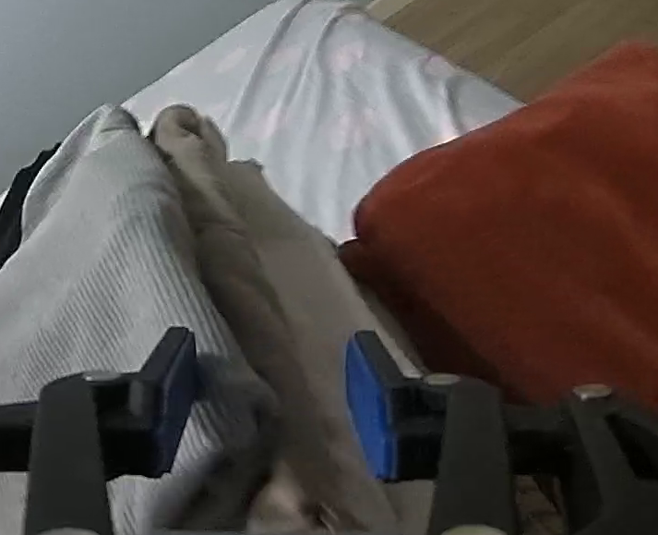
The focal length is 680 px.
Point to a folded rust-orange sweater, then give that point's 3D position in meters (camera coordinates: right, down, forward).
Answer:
[655,253], at (0.143, -0.003, 0.280)

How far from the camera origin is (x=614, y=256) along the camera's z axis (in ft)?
0.953

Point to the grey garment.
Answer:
(101, 262)

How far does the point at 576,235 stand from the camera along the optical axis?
0.306 m

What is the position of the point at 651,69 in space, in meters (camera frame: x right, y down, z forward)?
(0.188, -0.108, 0.358)

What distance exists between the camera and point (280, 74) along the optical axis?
999 mm

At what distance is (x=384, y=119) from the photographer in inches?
30.01

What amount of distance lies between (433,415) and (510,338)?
219 millimetres

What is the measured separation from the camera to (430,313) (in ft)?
1.138

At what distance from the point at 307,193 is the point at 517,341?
452 mm

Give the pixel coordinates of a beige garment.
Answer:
[277, 262]

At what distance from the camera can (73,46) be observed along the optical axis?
1.850m

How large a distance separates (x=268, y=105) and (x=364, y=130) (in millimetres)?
224

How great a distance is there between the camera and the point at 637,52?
1.270ft

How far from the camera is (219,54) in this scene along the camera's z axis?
3.969ft

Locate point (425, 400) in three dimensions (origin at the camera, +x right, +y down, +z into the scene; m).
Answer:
(0.014, 0.020, 0.101)
